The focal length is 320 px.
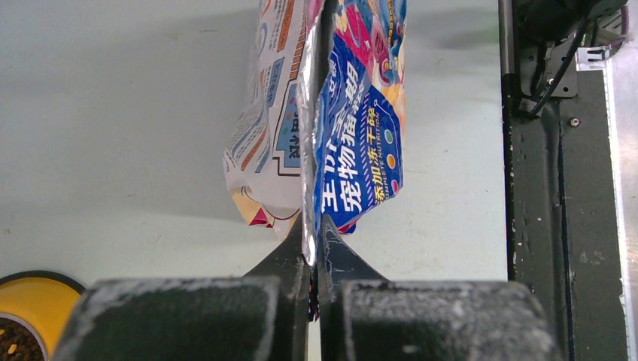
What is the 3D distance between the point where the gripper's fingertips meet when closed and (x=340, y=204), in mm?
33

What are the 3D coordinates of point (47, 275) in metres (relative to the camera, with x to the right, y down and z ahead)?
(-0.340, 0.117, 0.398)

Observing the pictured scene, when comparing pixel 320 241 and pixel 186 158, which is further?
pixel 186 158

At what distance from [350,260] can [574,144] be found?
433mm

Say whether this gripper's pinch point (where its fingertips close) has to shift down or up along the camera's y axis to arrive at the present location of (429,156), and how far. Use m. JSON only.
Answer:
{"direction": "up", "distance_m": 0.048}

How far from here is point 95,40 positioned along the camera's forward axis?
17.45 inches

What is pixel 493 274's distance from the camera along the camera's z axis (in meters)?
0.380

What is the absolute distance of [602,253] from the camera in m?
0.373

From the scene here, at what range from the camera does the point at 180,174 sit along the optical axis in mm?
410

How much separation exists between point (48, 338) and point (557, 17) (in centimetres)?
66.4

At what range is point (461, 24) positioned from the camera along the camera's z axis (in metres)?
0.427

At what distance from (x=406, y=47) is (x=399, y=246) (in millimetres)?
258

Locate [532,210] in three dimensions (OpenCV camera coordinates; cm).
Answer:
(25.4, 3.6, 38.6)

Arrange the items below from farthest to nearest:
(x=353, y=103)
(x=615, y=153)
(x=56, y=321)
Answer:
(x=615, y=153) → (x=56, y=321) → (x=353, y=103)

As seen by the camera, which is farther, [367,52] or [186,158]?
[186,158]

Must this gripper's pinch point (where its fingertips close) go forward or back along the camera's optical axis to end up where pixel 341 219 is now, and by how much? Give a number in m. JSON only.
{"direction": "forward", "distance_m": 0.029}

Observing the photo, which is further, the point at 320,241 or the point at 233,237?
the point at 233,237

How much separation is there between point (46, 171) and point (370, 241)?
42.8 centimetres

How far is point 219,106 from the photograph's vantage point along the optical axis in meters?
0.421

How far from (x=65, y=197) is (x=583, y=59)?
2.253ft

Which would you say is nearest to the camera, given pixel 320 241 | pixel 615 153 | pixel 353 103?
pixel 320 241

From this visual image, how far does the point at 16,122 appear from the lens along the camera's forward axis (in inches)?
16.94

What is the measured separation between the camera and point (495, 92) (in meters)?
0.412

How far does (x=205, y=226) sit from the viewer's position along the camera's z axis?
1.310 feet

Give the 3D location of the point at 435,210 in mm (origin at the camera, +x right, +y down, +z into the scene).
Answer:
(139, 35, 393)

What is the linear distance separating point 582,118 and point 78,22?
2.238 feet

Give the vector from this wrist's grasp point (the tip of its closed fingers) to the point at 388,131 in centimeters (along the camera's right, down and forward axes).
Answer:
(5.4, -5.6, 9.8)
